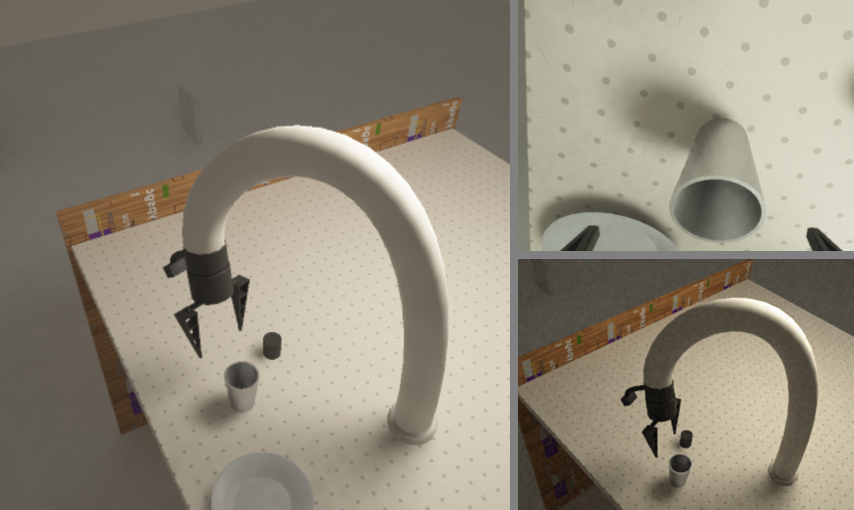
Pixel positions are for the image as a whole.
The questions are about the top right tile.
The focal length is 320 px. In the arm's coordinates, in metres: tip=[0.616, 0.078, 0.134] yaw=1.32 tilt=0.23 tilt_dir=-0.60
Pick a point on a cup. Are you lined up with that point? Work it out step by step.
Cup: pixel (719, 199)
Spot straight below the gripper: (718, 92)
Error right in the picture ≈ 0.005 m
Error up in the picture ≈ -0.073 m
Picture right, in the arm's axes = (cos(yaw), sin(yaw)) = (cos(1.32), sin(1.32)) = (0.248, 0.969)
Picture up, in the arm's axes = (-sin(yaw), cos(yaw)) = (-0.969, 0.248)
Move = error right × picture right + error up × picture up = 0.005 × (0.248, 0.969) + (-0.073) × (-0.969, 0.248) = (0.072, -0.013) m
Goal = tip + move = (0.616, 0.078) + (0.072, -0.013) = (0.688, 0.065) m
Distance to move = √(0.072² + (-0.013)²) = 0.073 m
Lined up (within 0.02 m)? 0.073 ≥ 0.02, so no
